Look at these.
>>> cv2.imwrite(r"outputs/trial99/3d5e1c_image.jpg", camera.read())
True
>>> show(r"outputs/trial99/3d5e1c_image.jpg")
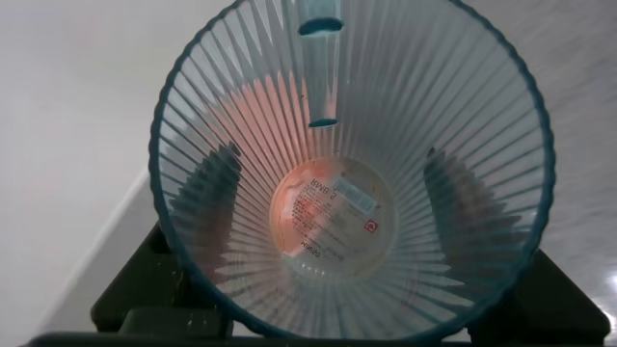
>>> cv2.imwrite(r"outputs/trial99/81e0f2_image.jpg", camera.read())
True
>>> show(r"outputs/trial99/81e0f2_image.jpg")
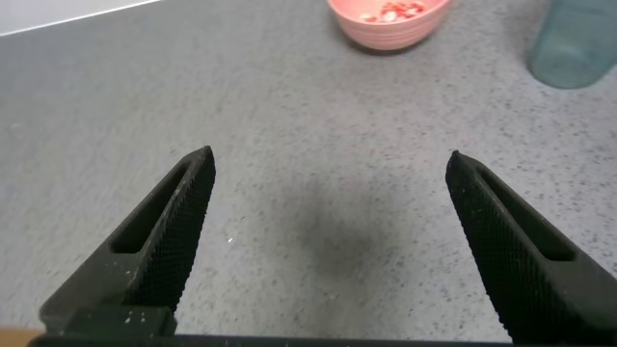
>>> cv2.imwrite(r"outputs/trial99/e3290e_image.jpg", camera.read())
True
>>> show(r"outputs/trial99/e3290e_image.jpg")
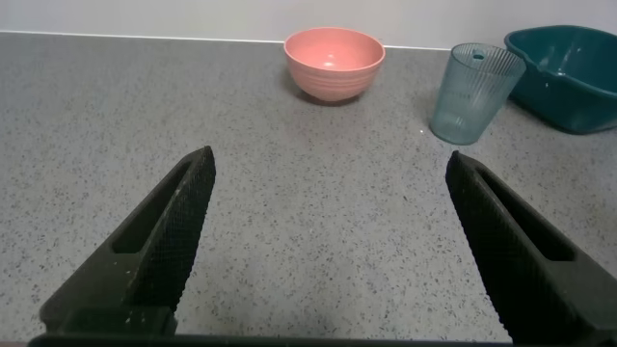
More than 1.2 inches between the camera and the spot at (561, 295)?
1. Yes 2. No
1
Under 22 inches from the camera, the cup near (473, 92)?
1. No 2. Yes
2
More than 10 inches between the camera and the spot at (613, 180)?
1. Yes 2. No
1
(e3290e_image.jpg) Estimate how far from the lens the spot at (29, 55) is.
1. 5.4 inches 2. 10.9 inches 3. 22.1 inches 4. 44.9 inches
3
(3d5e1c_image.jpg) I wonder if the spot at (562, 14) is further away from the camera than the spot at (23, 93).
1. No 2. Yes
1
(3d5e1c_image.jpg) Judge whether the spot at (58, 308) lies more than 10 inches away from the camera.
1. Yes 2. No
1
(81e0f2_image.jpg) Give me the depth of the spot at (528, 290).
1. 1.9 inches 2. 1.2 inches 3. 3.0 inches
3
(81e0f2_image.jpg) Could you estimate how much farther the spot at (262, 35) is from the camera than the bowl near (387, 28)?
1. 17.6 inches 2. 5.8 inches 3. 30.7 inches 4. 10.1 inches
2
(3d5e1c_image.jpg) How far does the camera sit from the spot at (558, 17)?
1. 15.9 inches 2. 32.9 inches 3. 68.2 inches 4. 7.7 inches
4
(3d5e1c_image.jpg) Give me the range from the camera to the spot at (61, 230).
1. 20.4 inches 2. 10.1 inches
1
